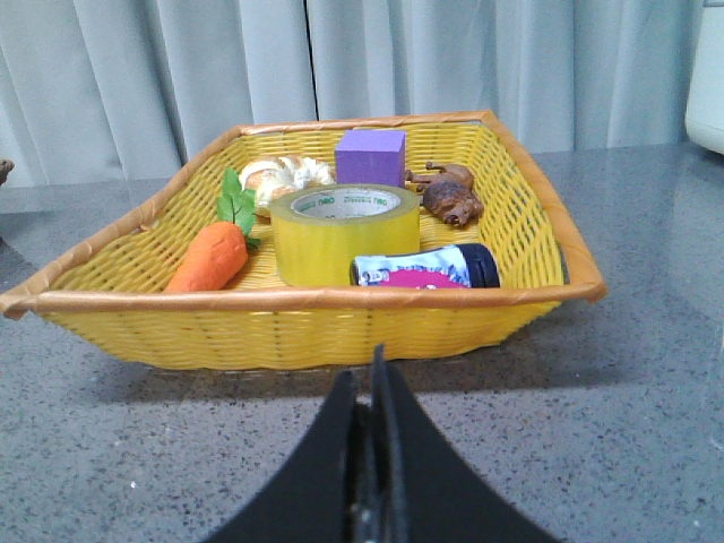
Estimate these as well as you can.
If the image were mistakenly rotated 180 degrees, which side of centre would the toy carrot land on, left or right?
Answer:
right
Suppose something hits the purple block at (370, 155) on the side opposite the toy carrot. Does the purple block at (370, 155) move left or right in the image?
Answer:
left
Treating the image as a 2D array with row 0 at the bottom, is the purple block at (370, 155) in a lower-numbered row than the toy carrot?
Answer:
no
